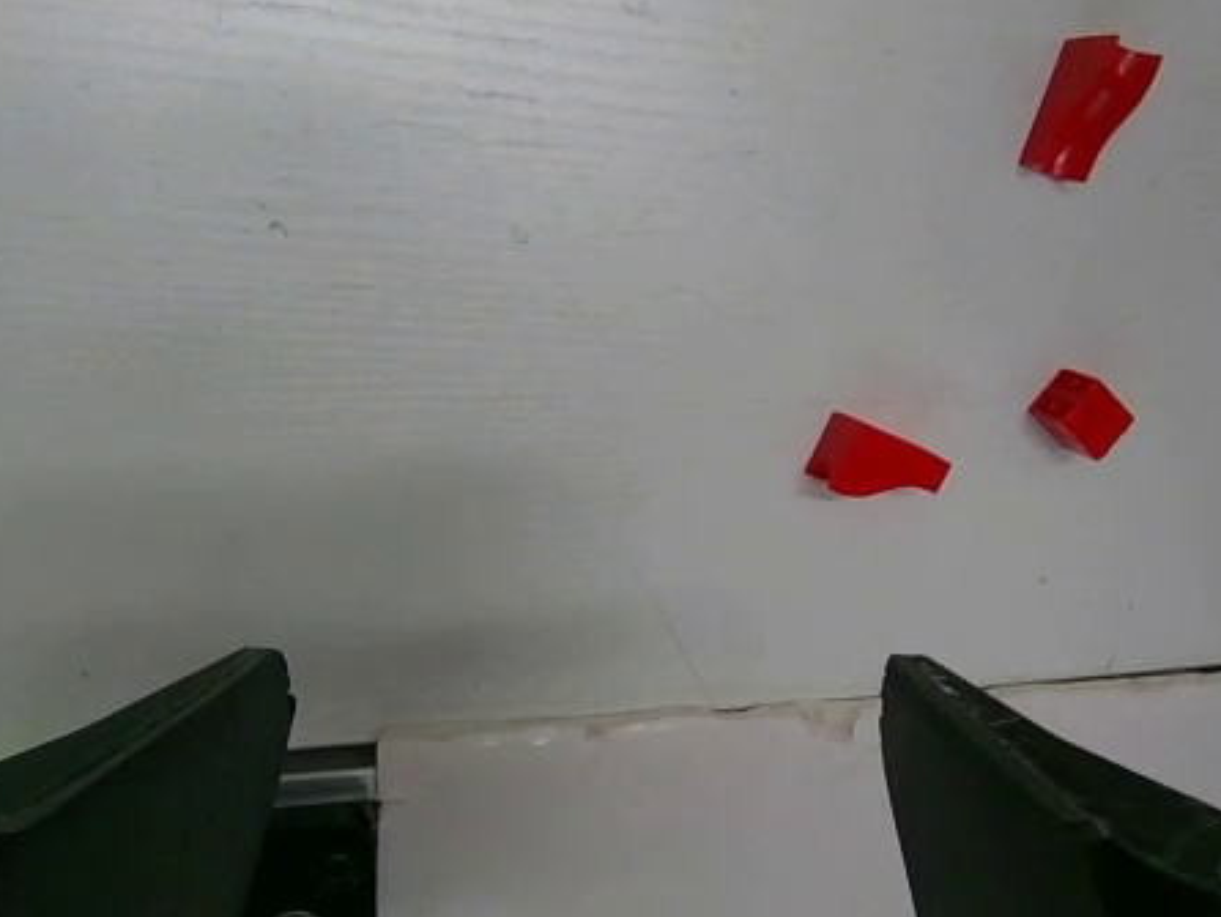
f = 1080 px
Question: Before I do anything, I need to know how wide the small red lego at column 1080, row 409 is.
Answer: Roughly 24 mm

